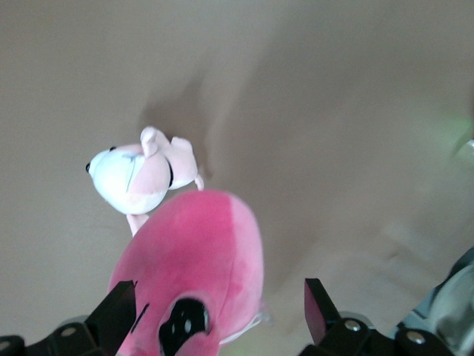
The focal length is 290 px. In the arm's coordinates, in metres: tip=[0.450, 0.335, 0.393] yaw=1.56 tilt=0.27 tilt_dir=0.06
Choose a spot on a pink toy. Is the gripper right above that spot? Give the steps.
Pink toy: pixel (193, 261)
Spot straight below the gripper: (221, 254)
Gap right in the picture ≈ -0.018 m
Gap up in the picture ≈ -0.002 m
Picture right, in the arm's axes = (cos(yaw), sin(yaw)) = (cos(1.56), sin(1.56)) = (0.011, 1.000)
Picture up, in the arm's axes = (-sin(yaw), cos(yaw)) = (-1.000, 0.011)
Move = gap right × picture right + gap up × picture up = -0.018 × (0.011, 1.000) + (-0.002) × (-1.000, 0.011) = (0.002, -0.018) m
Goal = tip + move = (0.450, 0.335) + (0.002, -0.018) = (0.452, 0.317) m
Length of the move = √(0.002² + (-0.018)²) = 0.018 m
Lined up (within 0.02 m)? 0.018 < 0.02, so yes
